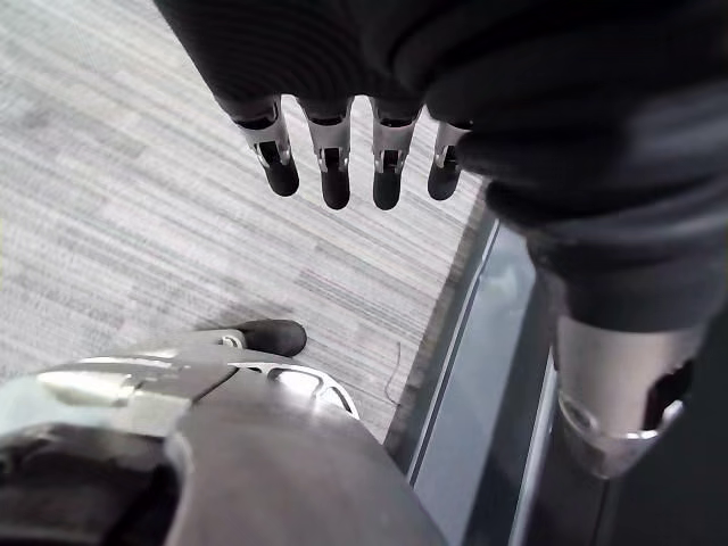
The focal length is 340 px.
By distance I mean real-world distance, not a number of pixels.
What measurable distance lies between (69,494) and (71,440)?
1.04 inches

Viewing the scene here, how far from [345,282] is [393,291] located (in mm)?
97

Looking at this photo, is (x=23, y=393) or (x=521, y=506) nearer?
(x=23, y=393)

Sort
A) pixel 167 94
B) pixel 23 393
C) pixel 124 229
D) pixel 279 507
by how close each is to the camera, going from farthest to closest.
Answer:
pixel 167 94
pixel 124 229
pixel 23 393
pixel 279 507

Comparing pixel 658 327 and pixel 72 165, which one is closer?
pixel 658 327

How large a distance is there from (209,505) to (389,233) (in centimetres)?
62.2

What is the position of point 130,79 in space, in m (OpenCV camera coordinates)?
(-0.423, -0.356, 0.594)

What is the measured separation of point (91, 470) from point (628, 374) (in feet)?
0.527

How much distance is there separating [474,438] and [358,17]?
0.552m

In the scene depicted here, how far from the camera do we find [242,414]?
160 millimetres

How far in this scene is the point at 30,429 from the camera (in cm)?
13.5

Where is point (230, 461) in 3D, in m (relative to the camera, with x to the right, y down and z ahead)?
(-0.051, 0.062, 0.121)

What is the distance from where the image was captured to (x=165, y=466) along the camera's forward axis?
12.1cm

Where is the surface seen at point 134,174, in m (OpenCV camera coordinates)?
(-0.397, -0.183, 0.571)

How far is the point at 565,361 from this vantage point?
0.082m

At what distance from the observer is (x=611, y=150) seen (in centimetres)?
5.1

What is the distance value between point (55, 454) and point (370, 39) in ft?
0.529

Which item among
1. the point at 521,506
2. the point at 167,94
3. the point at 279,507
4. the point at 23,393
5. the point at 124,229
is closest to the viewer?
the point at 279,507

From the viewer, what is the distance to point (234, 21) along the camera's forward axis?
0.068m

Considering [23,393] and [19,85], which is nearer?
[23,393]

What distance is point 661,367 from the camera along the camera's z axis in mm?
71

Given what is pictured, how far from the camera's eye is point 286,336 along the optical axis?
0.555 meters

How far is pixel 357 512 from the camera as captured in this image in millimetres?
125
